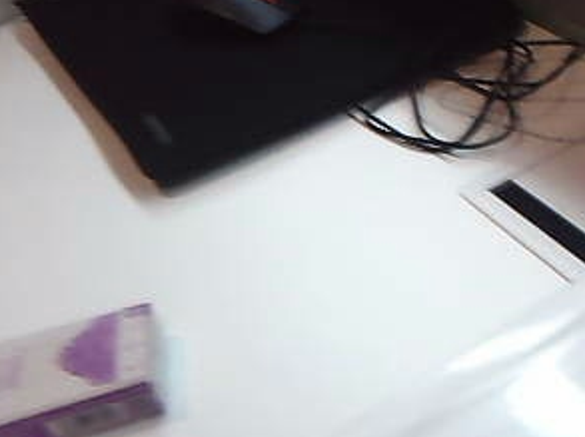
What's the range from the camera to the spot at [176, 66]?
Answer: approx. 26.0 in
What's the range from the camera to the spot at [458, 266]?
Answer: approx. 18.0 in
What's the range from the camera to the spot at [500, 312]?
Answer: approx. 16.7 in
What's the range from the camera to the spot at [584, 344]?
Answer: approx. 7.6 in
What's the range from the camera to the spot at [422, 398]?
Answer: approx. 7.4 in
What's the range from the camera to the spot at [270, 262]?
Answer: approx. 19.6 in
